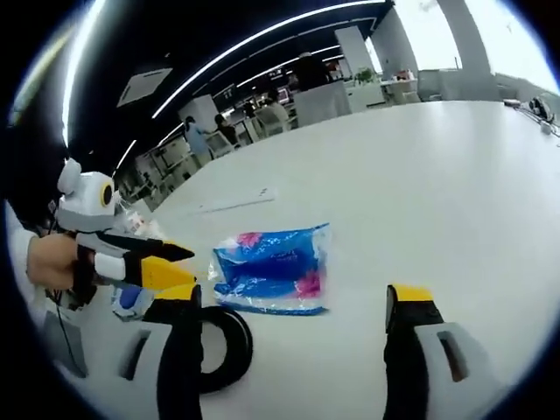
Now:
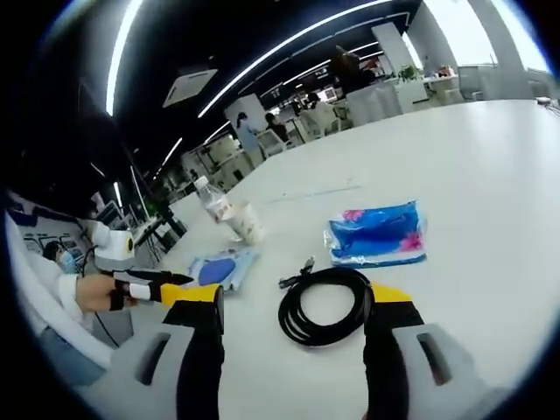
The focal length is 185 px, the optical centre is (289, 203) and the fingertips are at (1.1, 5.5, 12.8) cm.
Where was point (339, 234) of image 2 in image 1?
[226, 265]
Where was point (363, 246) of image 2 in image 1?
[250, 284]
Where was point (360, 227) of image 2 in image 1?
[245, 262]
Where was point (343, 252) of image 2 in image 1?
[229, 288]
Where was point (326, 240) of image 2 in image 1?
[211, 270]
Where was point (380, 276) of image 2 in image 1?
[263, 327]
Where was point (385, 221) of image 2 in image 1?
[274, 256]
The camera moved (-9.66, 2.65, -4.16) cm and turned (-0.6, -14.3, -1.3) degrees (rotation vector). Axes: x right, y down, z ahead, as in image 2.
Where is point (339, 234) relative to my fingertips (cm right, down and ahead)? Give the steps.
In image 1: (226, 265)
Lens distortion: too large to triangulate
Depth ≈ 25.3 cm
Right of the camera ≈ 7.1 cm
Down from the camera ≈ 4.3 cm
Offset = (right, down, depth) − fingertips = (7.1, 4.3, 25.3) − (1.1, 5.5, 12.8) = (6.0, -1.2, 12.5) cm
Between the fingers? no
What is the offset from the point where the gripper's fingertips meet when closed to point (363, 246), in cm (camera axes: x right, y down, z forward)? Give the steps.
In image 1: (250, 284)
Lens distortion: too large to triangulate
Depth ≈ 23.0 cm
Right of the camera ≈ 9.9 cm
Down from the camera ≈ 5.7 cm
Offset = (right, down, depth) − fingertips = (9.9, 5.7, 23.0) − (1.1, 5.5, 12.8) = (8.8, 0.2, 10.2) cm
Between the fingers? no
